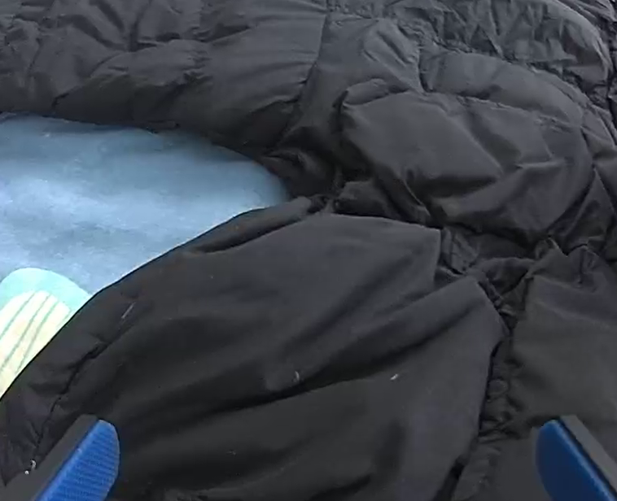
Prompt: Is it the case that the surface at x=238, y=389 lies farther from the camera than the surface at x=432, y=190?
Response: No.

Prompt: Looking at this photo, what's the depth of the surface at x=597, y=376? Give it in cm. Round it. Answer in a sentence.
Response: The depth of the surface at x=597, y=376 is 14 centimeters.

Prompt: What's the depth to the surface at x=237, y=386? Give it in cm. Round it. Answer in a sentence.
Response: Along the camera's viewing axis, the surface at x=237, y=386 is 15 centimeters out.

Prompt: I'd like the distance from the camera to the surface at x=351, y=289. Give it in cm. Round it. Answer in a sentence.
Response: The z-distance from the camera to the surface at x=351, y=289 is 17 centimeters.

Prompt: Guess how far the surface at x=159, y=305 is from the lens. Give it in cm. Round it. Answer in a sentence.
Response: In camera coordinates, the surface at x=159, y=305 has a depth of 16 centimeters.

Prompt: Depth to the surface at x=297, y=315, please. Give it in cm. Round it. Answer in a sentence.
Response: From the lens, the surface at x=297, y=315 is about 16 centimeters away.

Prompt: Estimate the true distance between the surface at x=159, y=305 and the surface at x=238, y=389. Give it in cm. Round it. Answer in a sentence.
Response: Measured in 3D, the distance from the surface at x=159, y=305 to the surface at x=238, y=389 is 4 centimeters.

